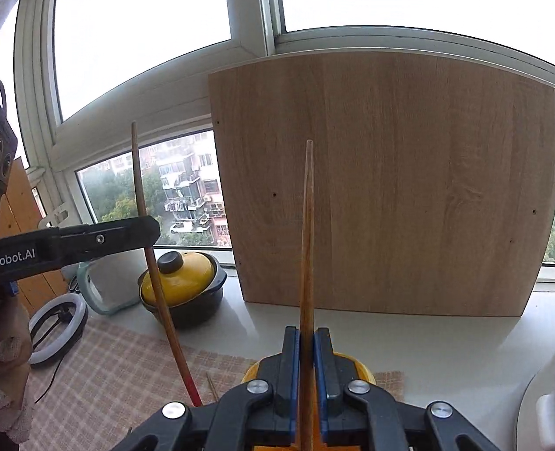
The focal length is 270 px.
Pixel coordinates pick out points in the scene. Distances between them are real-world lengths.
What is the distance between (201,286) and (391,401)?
16.53 inches

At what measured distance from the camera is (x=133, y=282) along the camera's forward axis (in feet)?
1.739

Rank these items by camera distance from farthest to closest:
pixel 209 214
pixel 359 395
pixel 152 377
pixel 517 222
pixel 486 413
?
1. pixel 209 214
2. pixel 152 377
3. pixel 517 222
4. pixel 486 413
5. pixel 359 395

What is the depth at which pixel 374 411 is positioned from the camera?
0.059m

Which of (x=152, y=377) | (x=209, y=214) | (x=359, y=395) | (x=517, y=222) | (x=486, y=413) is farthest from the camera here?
(x=209, y=214)

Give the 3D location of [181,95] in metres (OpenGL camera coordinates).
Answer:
(-0.171, 0.232, -0.415)

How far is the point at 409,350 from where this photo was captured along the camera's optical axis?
1.128 ft

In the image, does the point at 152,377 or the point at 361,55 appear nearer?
the point at 361,55

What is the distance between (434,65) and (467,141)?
0.369 feet

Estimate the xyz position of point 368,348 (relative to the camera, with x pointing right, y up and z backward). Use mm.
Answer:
(139, -187, -365)

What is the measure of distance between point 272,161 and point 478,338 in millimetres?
440

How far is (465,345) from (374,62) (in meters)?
0.442

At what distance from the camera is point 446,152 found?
301 mm

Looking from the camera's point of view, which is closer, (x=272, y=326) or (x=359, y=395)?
(x=359, y=395)

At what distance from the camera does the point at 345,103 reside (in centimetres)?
32.4

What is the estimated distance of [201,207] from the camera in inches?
24.34

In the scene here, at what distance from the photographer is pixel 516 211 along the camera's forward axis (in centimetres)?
28.5

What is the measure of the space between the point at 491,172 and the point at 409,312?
0.271 meters

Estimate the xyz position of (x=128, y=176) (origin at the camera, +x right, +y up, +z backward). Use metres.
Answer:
(-0.397, 0.142, -0.635)

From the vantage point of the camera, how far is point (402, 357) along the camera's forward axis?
0.335 m

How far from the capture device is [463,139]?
0.286 m

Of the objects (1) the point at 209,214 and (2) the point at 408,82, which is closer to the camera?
(2) the point at 408,82

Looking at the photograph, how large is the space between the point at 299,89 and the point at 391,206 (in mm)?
209
